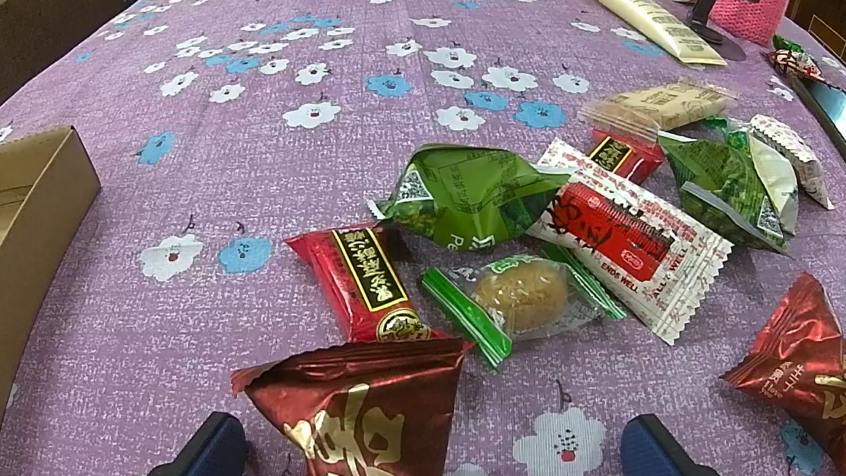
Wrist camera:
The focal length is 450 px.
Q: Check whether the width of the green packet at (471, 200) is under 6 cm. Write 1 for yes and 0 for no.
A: 1
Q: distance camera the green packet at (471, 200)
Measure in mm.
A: 121 mm.
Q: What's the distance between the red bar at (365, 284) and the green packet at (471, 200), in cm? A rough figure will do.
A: 4 cm.
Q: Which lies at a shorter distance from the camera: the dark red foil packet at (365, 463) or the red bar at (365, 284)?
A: The dark red foil packet.
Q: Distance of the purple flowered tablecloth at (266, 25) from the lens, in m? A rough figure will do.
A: 0.28 m.
